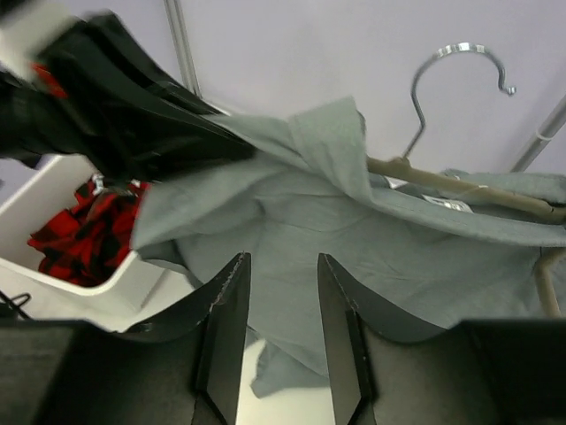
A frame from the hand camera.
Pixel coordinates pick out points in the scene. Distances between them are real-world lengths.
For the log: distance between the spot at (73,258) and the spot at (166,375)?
61.7 cm.
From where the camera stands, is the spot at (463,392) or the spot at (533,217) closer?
The spot at (463,392).
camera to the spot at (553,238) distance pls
20.2 cm.
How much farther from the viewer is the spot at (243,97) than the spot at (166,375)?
93.9 cm.
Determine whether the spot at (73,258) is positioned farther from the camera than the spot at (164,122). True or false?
True.
